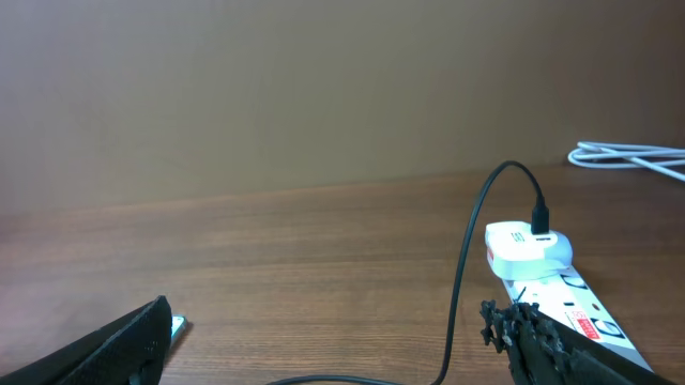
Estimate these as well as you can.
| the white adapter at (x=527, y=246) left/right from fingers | 17cm right |
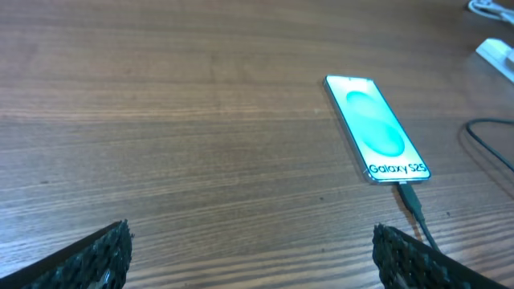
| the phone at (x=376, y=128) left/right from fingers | 12cm right |
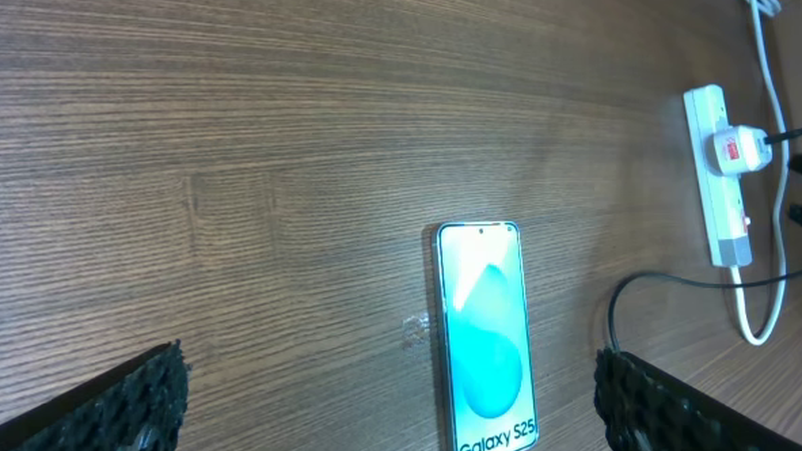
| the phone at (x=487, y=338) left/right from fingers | 5cm right |
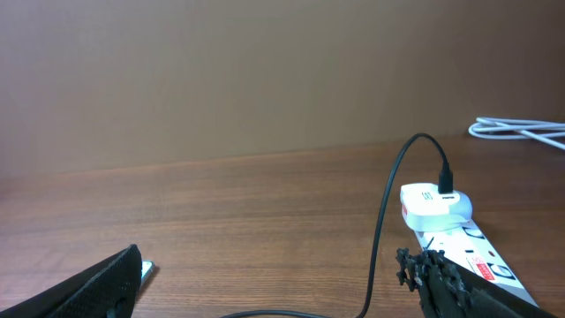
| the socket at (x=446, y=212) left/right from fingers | 18cm right |
